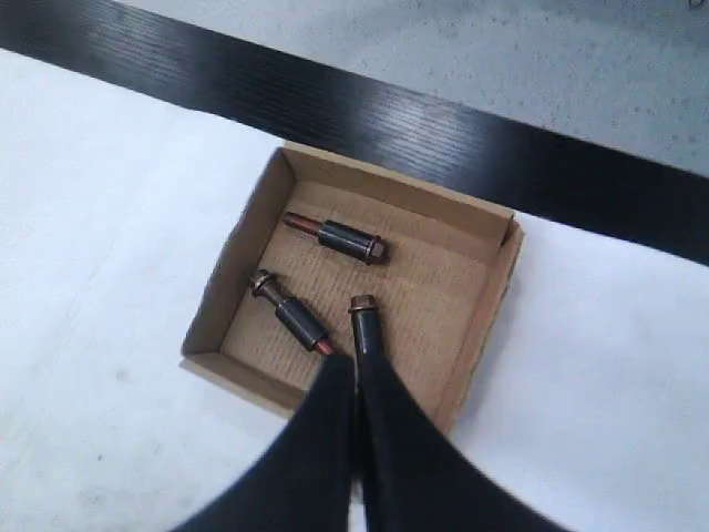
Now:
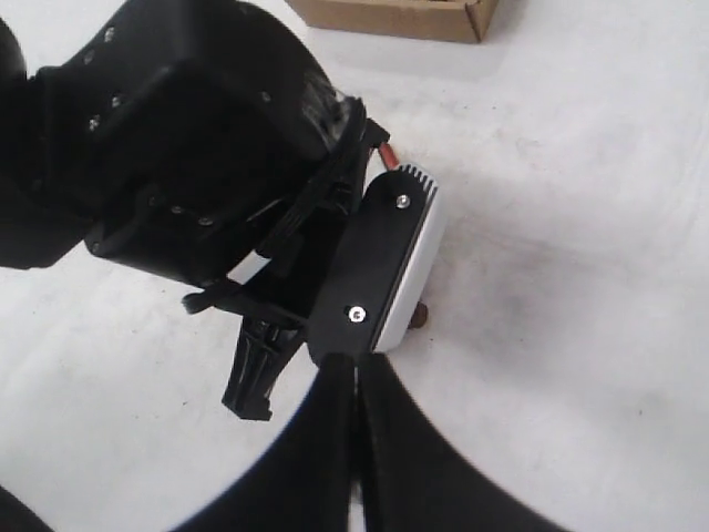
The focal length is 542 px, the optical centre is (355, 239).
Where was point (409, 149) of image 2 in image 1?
out of view
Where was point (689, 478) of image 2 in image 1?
out of view
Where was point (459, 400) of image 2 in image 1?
out of view
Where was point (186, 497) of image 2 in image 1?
out of view
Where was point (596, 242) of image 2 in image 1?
out of view
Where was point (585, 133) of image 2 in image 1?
out of view
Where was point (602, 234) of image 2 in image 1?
out of view
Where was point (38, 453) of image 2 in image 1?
out of view
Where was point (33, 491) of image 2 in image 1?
out of view
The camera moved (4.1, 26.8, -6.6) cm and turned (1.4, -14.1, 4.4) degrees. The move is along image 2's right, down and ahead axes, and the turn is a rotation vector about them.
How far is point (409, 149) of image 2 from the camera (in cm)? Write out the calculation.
Same point in image 1: out of view, so can't triangulate
Estimated depth: about 37.4 cm
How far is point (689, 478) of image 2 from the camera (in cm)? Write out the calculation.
Same point in image 1: out of view, so can't triangulate
Estimated depth: about 25.8 cm
